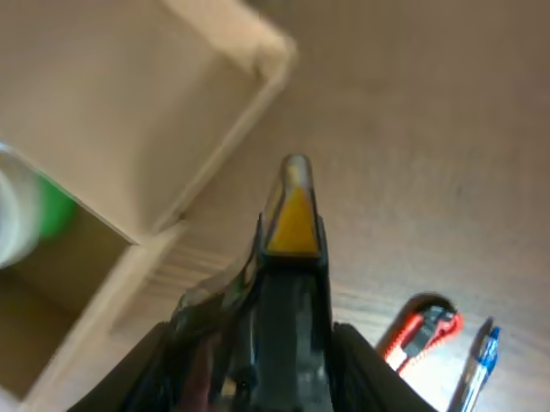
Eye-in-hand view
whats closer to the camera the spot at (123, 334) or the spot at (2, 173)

spot at (2, 173)

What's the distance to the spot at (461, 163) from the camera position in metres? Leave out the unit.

0.298

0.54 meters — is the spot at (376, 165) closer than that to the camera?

Yes.

